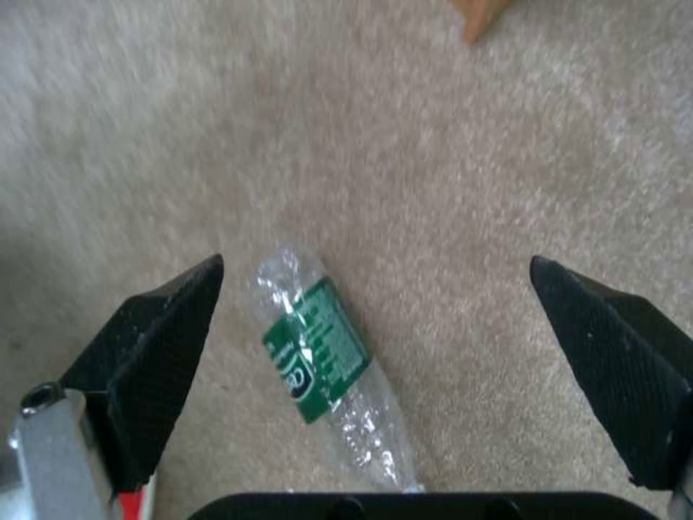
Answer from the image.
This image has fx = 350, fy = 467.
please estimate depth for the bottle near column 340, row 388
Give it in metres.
Around 0.292 metres.

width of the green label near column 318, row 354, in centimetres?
Around 7.0 centimetres.

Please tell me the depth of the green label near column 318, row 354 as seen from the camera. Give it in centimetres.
Around 29.2 centimetres.

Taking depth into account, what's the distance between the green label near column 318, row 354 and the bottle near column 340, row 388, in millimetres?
Around 28 millimetres.

